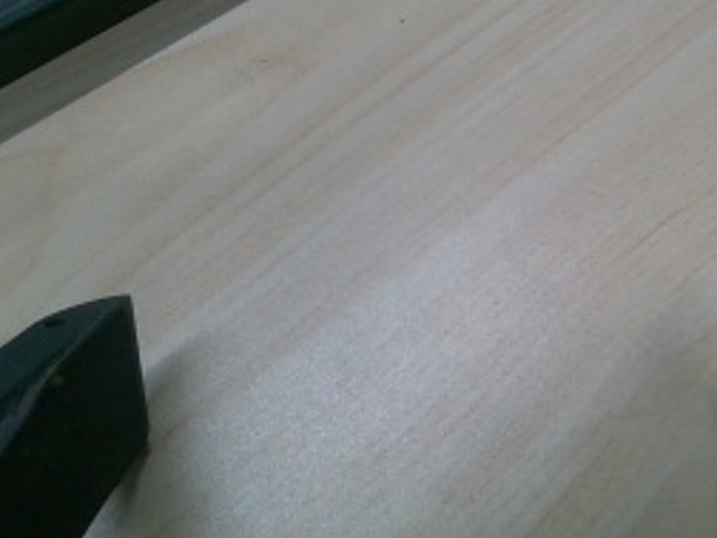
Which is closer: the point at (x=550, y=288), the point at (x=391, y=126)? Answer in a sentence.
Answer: Of the point at (x=550, y=288) and the point at (x=391, y=126), the camera is closer to the point at (x=550, y=288).
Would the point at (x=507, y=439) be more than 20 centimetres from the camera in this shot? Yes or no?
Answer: no
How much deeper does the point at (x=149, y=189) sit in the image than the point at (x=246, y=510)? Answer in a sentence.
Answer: Seen from the camera, the point at (x=149, y=189) lies further off than the point at (x=246, y=510) by about 3.3 centimetres.
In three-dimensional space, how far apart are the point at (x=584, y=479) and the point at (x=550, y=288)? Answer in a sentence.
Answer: The point at (x=550, y=288) lies at a distance from the point at (x=584, y=479) of about 3.9 centimetres.
